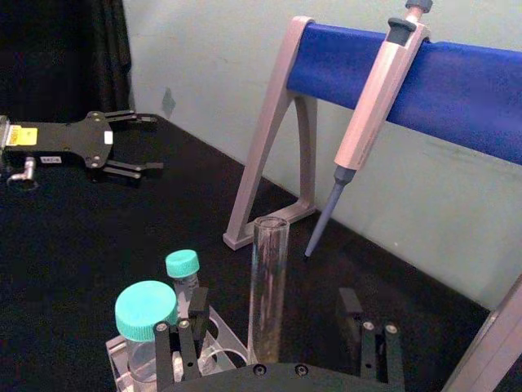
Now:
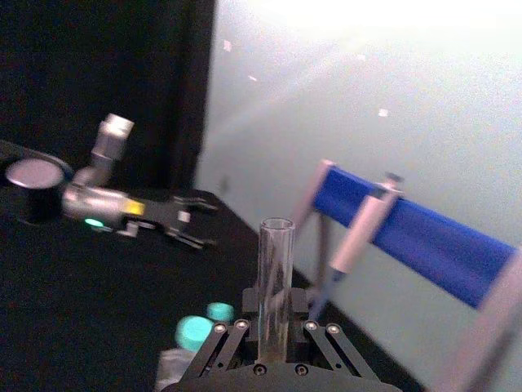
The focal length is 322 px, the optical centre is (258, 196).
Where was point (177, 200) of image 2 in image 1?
[93, 117]
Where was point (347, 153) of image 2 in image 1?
[320, 15]
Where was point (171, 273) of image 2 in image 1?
[117, 219]
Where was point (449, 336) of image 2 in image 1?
[481, 226]
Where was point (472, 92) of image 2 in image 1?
out of view
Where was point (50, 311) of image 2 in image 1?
out of view
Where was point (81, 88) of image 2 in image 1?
out of view
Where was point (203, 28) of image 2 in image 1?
out of view
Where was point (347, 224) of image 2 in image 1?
[343, 103]
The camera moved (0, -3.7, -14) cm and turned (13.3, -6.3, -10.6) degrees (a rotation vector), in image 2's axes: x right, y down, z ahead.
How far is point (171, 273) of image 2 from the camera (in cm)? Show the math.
Same point in image 1: (117, 219)
Lens distortion: small
Corrected for the turn = (117, 219) rotated by (-13.3, 6.3, 10.6) degrees = (145, 270)
Disparity in x = 145 - 171 = -26 px
Pixels from centre = 145 - 258 = -113 px
Depth = (focal length * move right - pixels from centre * move ahead) / disparity = (322 * 0 - (-113) * (-14)) / (-26) = (0 - 1582) / (-26) = -1582 / (-26) = 60.8 cm
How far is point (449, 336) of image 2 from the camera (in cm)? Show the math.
Same point in image 1: (481, 226)
Lens distortion: small
Corrected for the turn = (481, 226) rotated by (-13.3, 6.3, 10.6) degrees = (538, 363)
Disparity in x = 538 - 449 = 89 px
Pixels from centre = 538 - 258 = 280 px
Depth = (focal length * move right - pixels from centre * move ahead) / disparity = (322 * 0 - 280 * (-14)) / 89 = (0 - (-3920)) / 89 = 3920 / 89 = 44.0 cm
